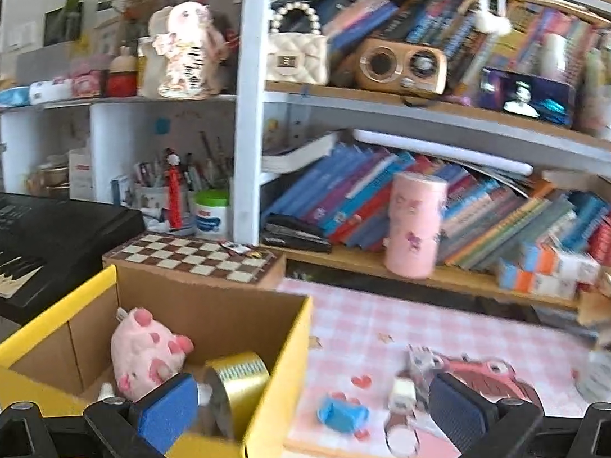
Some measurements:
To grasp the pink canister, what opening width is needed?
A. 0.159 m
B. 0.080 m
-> B
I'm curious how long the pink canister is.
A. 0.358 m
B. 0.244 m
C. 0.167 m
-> C
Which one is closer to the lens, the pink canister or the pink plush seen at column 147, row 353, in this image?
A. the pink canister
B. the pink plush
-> B
